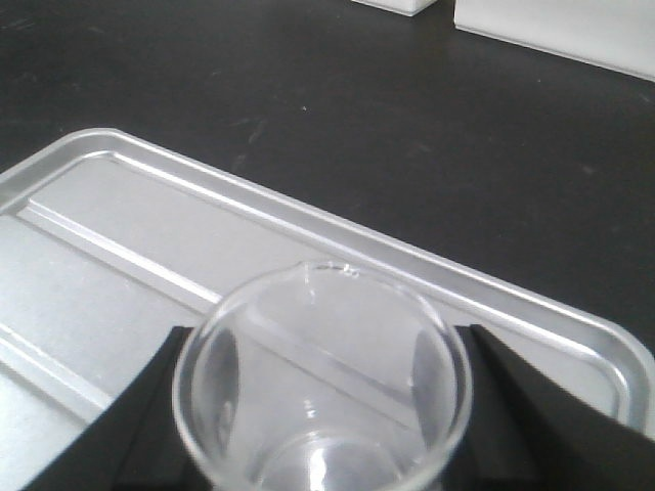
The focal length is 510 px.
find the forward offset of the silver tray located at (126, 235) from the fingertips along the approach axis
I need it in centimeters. 8.5 cm.
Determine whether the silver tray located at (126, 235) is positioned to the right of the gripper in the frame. No.
